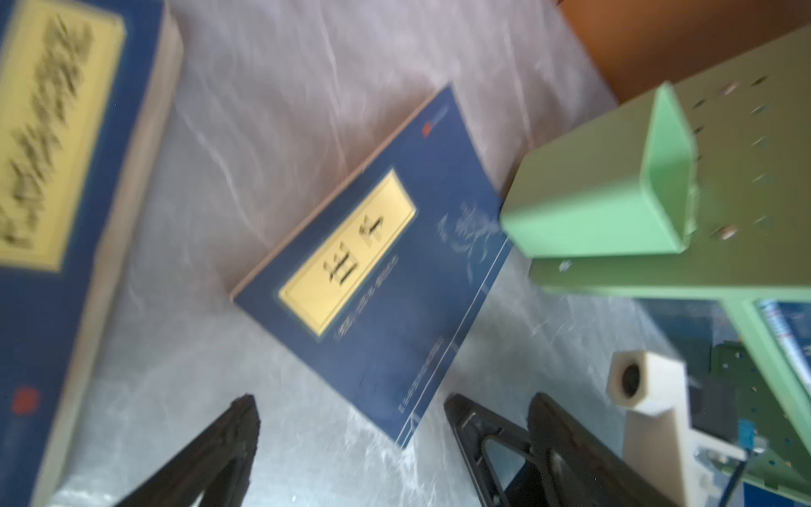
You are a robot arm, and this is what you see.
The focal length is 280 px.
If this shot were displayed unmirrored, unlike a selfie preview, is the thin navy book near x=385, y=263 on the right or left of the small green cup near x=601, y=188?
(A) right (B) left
(B)

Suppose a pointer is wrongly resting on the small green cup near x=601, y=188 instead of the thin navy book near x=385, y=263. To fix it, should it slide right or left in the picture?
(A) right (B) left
(B)

